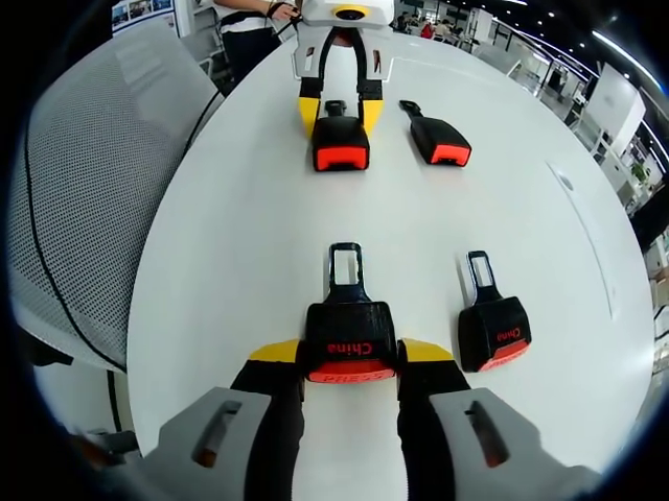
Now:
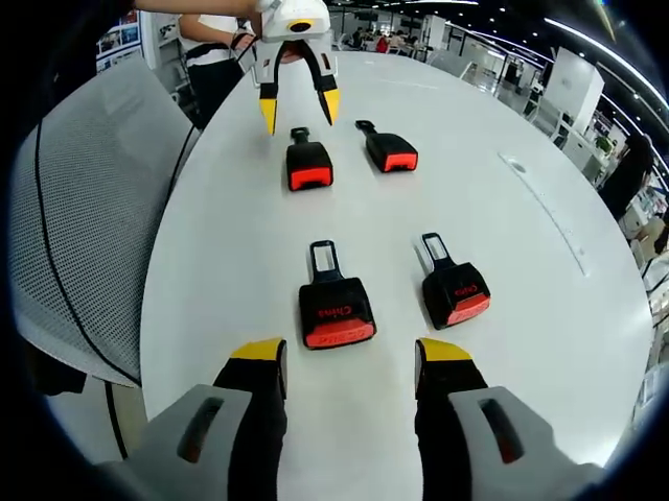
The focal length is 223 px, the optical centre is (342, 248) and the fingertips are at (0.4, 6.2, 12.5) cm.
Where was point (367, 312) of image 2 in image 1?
[390, 349]
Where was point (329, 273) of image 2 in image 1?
[350, 289]
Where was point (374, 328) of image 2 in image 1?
[395, 370]
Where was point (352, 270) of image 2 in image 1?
[379, 285]
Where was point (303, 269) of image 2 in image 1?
[318, 276]
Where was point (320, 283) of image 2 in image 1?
[336, 304]
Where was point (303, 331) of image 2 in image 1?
[306, 364]
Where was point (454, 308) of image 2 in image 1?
[492, 356]
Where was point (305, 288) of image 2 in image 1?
[316, 307]
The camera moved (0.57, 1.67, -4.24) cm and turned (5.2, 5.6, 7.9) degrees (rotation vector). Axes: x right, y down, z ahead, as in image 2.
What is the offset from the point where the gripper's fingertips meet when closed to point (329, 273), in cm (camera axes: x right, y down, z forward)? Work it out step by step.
Same point in image 1: (350, 289)
Lens distortion: small
Without the rotation = (350, 289) rotated by (-5.2, -5.6, -7.9) degrees = (335, 310)
Parallax in y = 310 − 273 = 37 px
Pixels from centre = 310 − 248 = 62 px
Depth = (focal length × move down − pixels from centre × move ahead) / parallax = (223 × 1.67 − 62 × (-4.24)) / 37 = (372.41 − (-262.88)) / 37 = 635.29 / 37 = 17.2 cm
Right of the camera = (x − centre x) × depth / focal length = (329 − 342) × 17.2 / 223 = -1.0 cm
Down from the camera = (y − centre y) × depth / focal length = (273 − 248) × 17.2 / 223 = 1.9 cm
From the fingertips = (right, down, depth) − fingertips = (-1.0, 1.9, 17.2) − (0.4, 6.2, 12.5) = (-1.4, -4.3, 4.7) cm
Would the fingertips close on that exact spot? no
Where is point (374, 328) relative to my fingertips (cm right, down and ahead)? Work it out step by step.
Same point in image 1: (395, 370)
Lens distortion: too large to triangulate
Depth ≈ 14.4 cm
Right of the camera ≈ 2.2 cm
Down from the camera ≈ 5.4 cm
From the fingertips = (right, down, depth) − fingertips = (2.2, 5.4, 14.4) − (0.4, 6.2, 12.5) = (1.8, -0.8, 1.9) cm
Would the fingertips close on that exact spot? no
